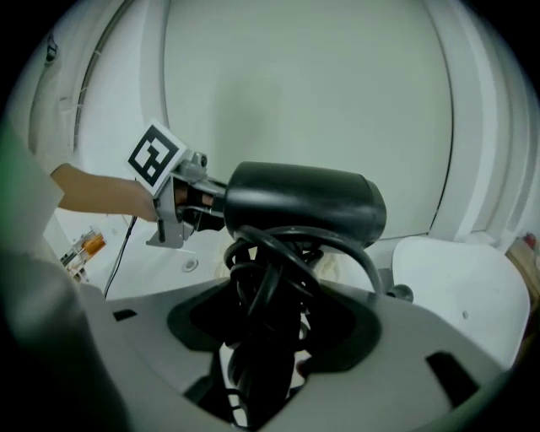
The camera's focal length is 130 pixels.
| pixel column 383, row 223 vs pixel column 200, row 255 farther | pixel column 200, row 255 |
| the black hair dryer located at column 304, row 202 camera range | 3.7 inches |
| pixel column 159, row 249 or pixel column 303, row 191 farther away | pixel column 159, row 249 |
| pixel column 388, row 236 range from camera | 23.0 inches |
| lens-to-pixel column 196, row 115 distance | 18.9 inches |
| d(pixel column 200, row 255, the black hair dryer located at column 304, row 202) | 20.4 inches |
